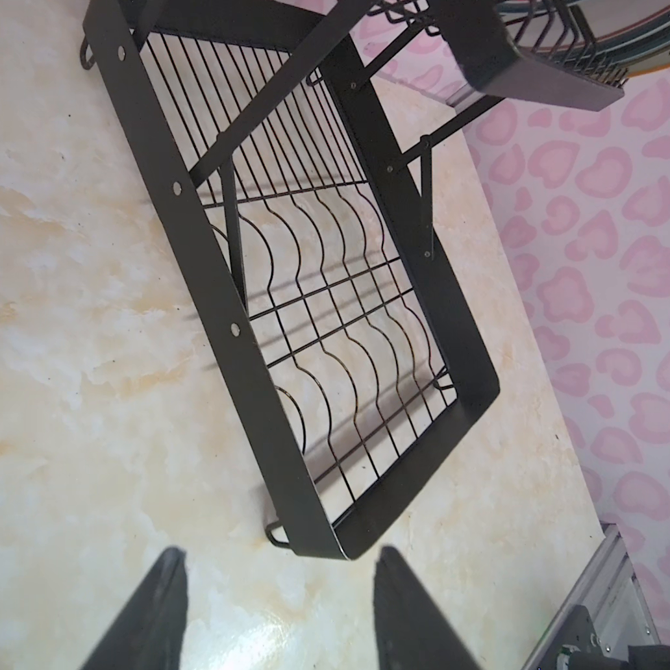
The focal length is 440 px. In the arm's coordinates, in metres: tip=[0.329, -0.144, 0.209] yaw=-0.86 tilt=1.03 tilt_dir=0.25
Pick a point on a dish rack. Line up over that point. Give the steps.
Dish rack: at (264, 406)
Where the gripper would land: (55, 547)
Gap right in the picture ≈ 0.097 m
Gap up in the picture ≈ 0.075 m
Picture right, in the arm's axes = (cos(yaw), sin(yaw)) = (cos(-0.86), sin(-0.86)) = (0.652, -0.758)
Picture up, in the arm's axes = (-sin(yaw), cos(yaw)) = (0.758, 0.652)
Move = gap right × picture right + gap up × picture up = 0.097 × (0.652, -0.758) + 0.075 × (0.758, 0.652) = (0.120, -0.025) m
Target = tip + move = (0.329, -0.144) + (0.120, -0.025) = (0.449, -0.169) m
Distance to move = √(0.120² + (-0.025)²) = 0.123 m
Already lined up (within 0.02 m)? 0.123 ≥ 0.02, so no
